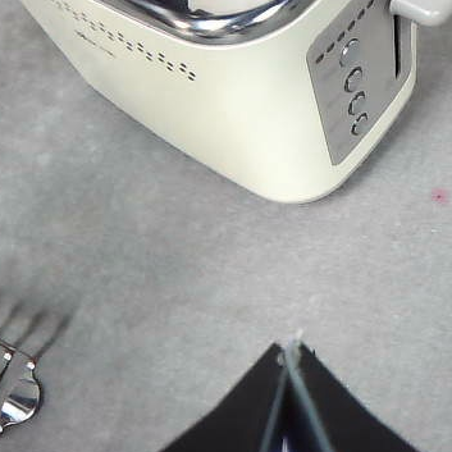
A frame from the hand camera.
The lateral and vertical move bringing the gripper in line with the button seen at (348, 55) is 3 centimeters right and 6 centimeters up.
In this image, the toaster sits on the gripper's left.
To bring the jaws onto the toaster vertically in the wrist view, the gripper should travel 6 centimeters up.
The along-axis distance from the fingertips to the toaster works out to 14 centimeters.
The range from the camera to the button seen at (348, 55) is 29 centimeters.
